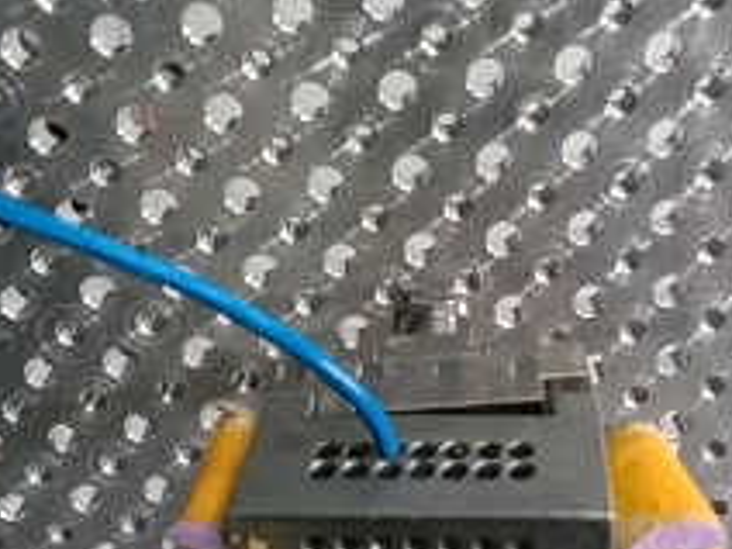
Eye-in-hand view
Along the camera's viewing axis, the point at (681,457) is 11.1 inches out.
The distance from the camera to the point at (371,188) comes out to 9.9 inches.
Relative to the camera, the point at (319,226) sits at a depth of 10.0 inches.
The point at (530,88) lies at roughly 9.4 inches from the camera.
